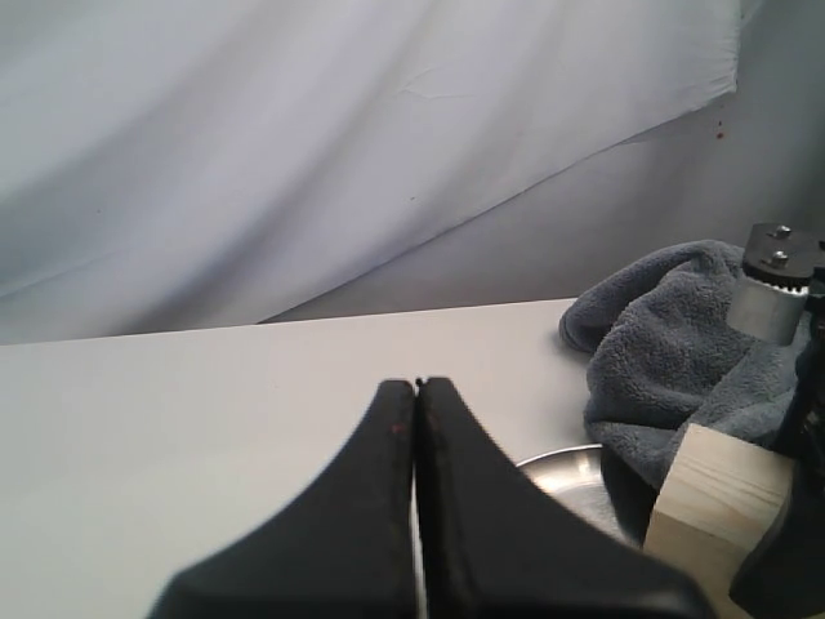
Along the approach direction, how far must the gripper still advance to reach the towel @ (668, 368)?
20.5 centimetres
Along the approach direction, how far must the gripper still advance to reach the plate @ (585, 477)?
18.5 centimetres
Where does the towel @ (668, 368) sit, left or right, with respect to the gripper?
Right
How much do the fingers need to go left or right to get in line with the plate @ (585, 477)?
Right by 9.3 centimetres
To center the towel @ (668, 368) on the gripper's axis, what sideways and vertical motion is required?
Right by 13.7 centimetres and down by 9.3 centimetres
